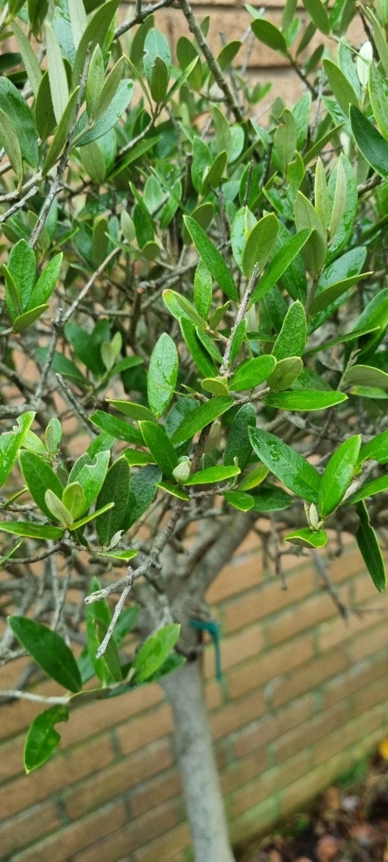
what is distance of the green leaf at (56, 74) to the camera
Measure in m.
0.46 m
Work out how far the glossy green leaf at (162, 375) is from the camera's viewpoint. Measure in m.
0.46 m
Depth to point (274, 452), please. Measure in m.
0.46 m
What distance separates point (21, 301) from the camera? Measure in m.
0.49 m
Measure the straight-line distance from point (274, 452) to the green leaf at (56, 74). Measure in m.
0.21 m
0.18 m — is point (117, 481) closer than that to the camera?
no
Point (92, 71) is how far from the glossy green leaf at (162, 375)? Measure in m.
0.16 m
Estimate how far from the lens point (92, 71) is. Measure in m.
0.48 m
